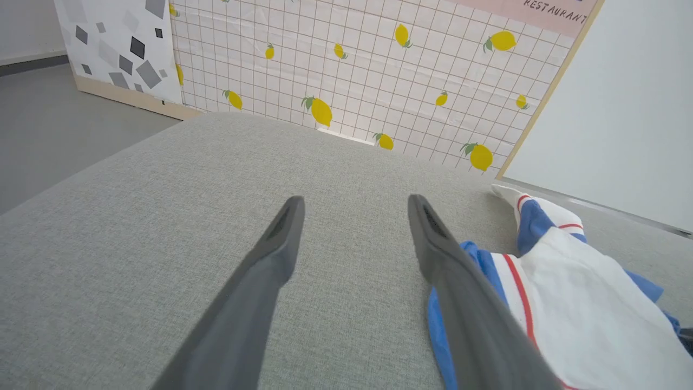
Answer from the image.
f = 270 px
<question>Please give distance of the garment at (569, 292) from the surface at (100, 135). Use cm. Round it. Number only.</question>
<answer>131</answer>
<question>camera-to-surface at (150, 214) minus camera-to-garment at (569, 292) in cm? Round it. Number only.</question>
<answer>5</answer>
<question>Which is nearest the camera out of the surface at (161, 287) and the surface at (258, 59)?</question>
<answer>surface at (161, 287)</answer>
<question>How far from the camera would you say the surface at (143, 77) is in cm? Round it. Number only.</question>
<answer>102</answer>
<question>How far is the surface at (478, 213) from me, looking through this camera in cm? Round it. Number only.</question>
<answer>33</answer>
